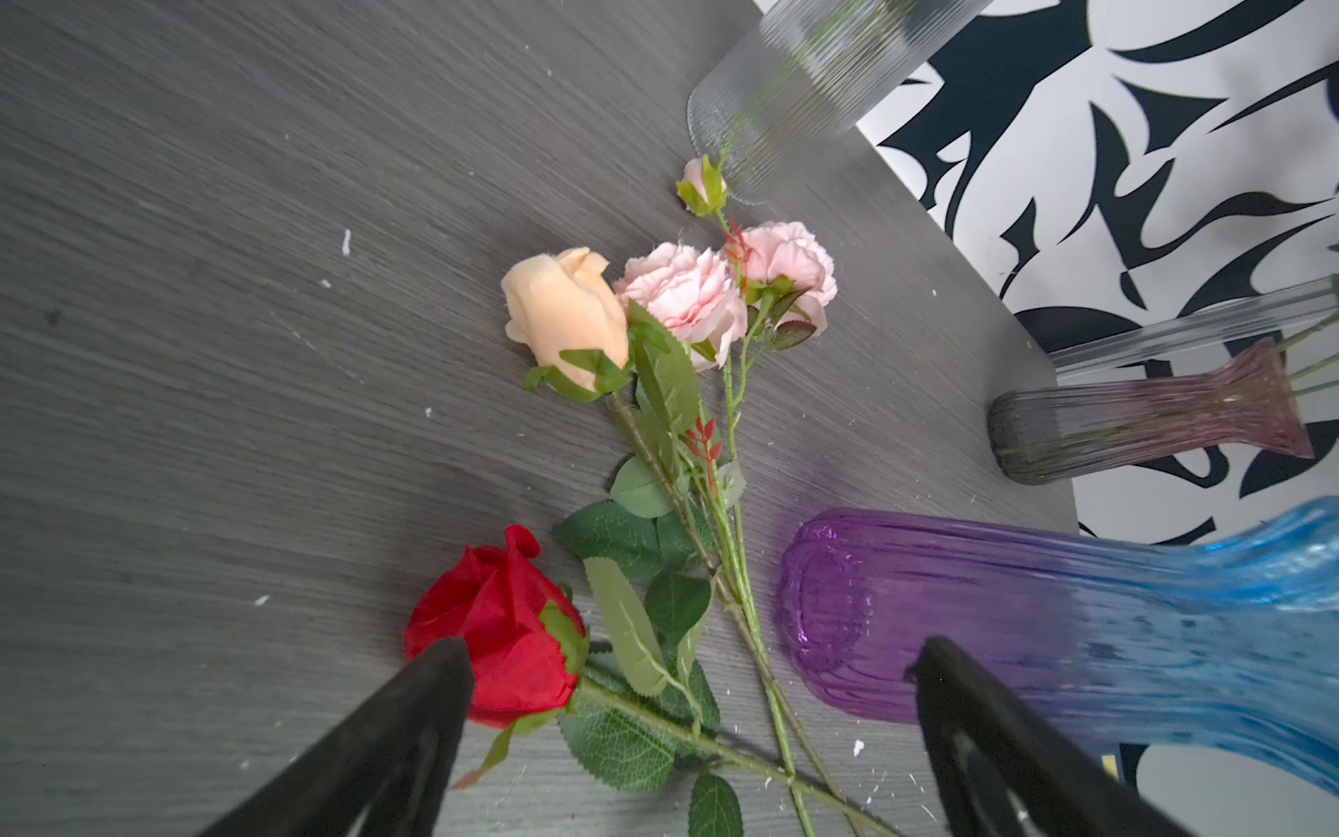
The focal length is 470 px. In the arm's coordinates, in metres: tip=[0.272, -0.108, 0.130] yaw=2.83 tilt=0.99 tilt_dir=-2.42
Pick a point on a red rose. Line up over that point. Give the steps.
Red rose: pixel (485, 602)
Going straight down, the gripper lands at: (538, 635)
Error right in the picture ≈ -0.017 m
Error up in the picture ≈ 0.010 m
Picture right, in the arm's axes = (cos(yaw), sin(yaw)) = (cos(2.83), sin(2.83)) = (-0.952, 0.307)
Picture up, in the arm's axes = (-sin(yaw), cos(yaw)) = (-0.307, -0.952)
Move = error right × picture right + error up × picture up = -0.017 × (-0.952, 0.307) + 0.010 × (-0.307, -0.952) = (0.013, -0.015) m
New position = tip + move = (0.272, -0.108) + (0.013, -0.015) = (0.285, -0.123) m
Distance to move = √(0.013² + (-0.015)²) = 0.01985 m
Already lined up (within 0.02 m)? 0.01985 < 0.02, so yes
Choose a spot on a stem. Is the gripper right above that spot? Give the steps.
Stem: pixel (593, 692)
Going straight down, the gripper lands at: (538, 635)
Error right in the picture ≈ 0.032 m
Error up in the picture ≈ -0.022 m
Picture right, in the arm's axes = (cos(yaw), sin(yaw)) = (cos(2.83), sin(2.83)) = (-0.952, 0.307)
Picture up, in the arm's axes = (-sin(yaw), cos(yaw)) = (-0.307, -0.952)
Move = error right × picture right + error up × picture up = 0.032 × (-0.952, 0.307) + (-0.022) × (-0.307, -0.952) = (-0.024, 0.031) m
New position = tip + move = (0.272, -0.108) + (-0.024, 0.031) = (0.248, -0.077) m
Distance to move = √((-0.024)² + 0.031²) = 0.039 m
Lined up (within 0.02 m)? 0.039 ≥ 0.02, so no
